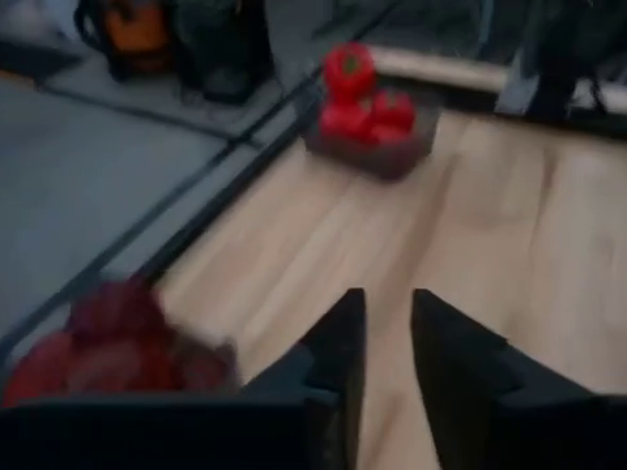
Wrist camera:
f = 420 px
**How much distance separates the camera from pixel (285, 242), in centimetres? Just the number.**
54.0

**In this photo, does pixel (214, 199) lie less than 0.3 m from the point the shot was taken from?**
No

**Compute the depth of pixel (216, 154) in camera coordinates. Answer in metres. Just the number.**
2.191

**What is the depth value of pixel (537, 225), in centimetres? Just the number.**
51.4

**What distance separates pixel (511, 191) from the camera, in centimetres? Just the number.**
56.2

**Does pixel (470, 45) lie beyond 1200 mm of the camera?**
Yes

